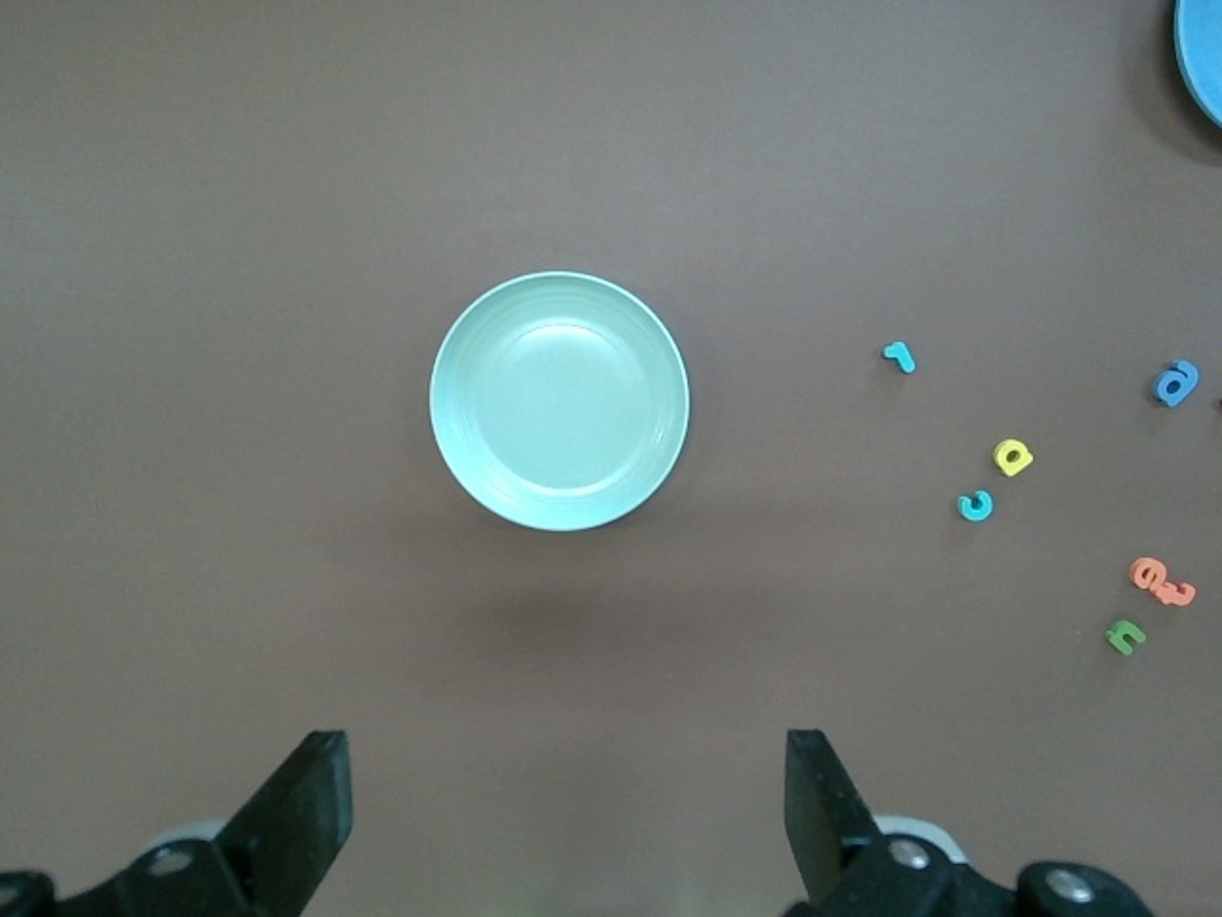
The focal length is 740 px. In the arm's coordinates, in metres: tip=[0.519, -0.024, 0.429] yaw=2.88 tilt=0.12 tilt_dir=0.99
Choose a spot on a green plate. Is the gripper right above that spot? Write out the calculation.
Green plate: pixel (558, 400)
Where the gripper would land: (624, 435)
Offset right in the picture: about -0.051 m
Offset up in the picture: about 0.028 m
Picture right, in the arm's axes = (cos(yaw), sin(yaw)) = (cos(2.88), sin(2.88)) = (-0.966, 0.259)
Picture up, in the arm's axes = (-sin(yaw), cos(yaw)) = (-0.259, -0.966)
Move = offset right * picture right + offset up * picture up = -0.051 * (-0.966, 0.259) + 0.028 * (-0.259, -0.966) = (0.042, -0.040) m
New position = tip + move = (0.519, -0.024) + (0.042, -0.040) = (0.561, -0.064) m
Distance to move = sqrt(0.042^2 + (-0.040)^2) = 0.058 m
Lined up (within 0.02 m)? 0.058 >= 0.02, so no
